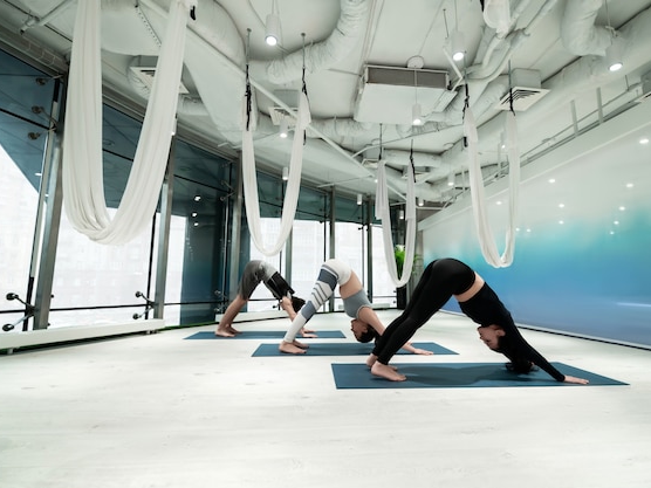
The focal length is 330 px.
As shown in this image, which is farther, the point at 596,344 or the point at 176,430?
the point at 596,344

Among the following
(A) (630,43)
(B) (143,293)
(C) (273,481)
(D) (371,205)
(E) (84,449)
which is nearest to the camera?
(C) (273,481)

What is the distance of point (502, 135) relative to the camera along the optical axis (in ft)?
19.8

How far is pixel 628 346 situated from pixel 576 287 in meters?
1.23

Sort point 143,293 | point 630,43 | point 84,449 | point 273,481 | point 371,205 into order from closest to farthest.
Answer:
point 273,481, point 84,449, point 630,43, point 143,293, point 371,205

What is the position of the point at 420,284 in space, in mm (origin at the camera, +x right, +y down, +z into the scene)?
(758, 324, 2558)

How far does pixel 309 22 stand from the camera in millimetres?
4137

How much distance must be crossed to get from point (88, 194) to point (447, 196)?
986 centimetres

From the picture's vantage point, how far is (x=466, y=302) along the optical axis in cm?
245

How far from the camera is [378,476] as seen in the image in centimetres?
118

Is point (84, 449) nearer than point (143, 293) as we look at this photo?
Yes

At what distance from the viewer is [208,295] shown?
697 centimetres

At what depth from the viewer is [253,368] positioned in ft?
9.52

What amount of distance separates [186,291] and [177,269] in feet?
1.74

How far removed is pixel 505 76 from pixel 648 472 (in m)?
5.31

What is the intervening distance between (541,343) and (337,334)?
2913 millimetres

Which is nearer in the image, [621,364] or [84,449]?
[84,449]

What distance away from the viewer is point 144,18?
3.45 metres

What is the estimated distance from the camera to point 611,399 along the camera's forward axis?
204 cm

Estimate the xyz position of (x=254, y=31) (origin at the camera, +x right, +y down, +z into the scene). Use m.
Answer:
(-0.93, -2.82, 4.33)

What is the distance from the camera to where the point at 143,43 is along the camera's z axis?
3.88m

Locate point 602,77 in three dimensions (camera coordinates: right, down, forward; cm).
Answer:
(376, -226, 434)

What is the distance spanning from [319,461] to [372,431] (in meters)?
0.38
